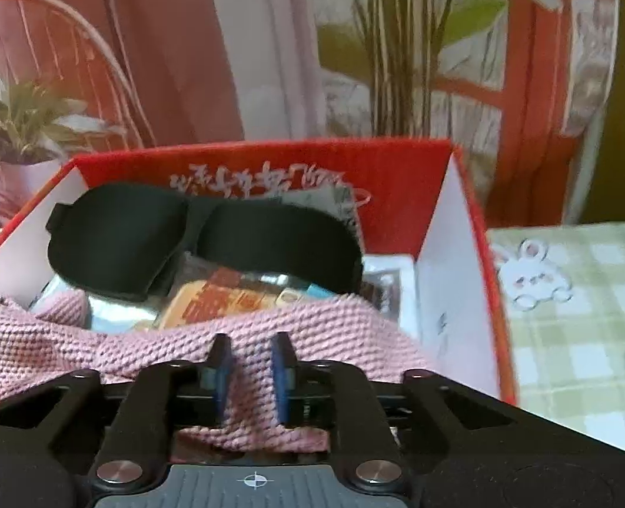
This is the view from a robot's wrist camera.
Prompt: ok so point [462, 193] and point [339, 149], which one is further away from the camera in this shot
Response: point [339, 149]

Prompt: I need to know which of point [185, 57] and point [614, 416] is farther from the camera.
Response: point [185, 57]

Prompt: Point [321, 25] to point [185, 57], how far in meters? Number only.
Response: 0.145

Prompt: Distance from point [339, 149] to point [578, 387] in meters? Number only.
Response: 0.242

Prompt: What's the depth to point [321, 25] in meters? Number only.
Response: 0.386

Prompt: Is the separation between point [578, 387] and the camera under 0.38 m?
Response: yes

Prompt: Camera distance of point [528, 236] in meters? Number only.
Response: 0.401

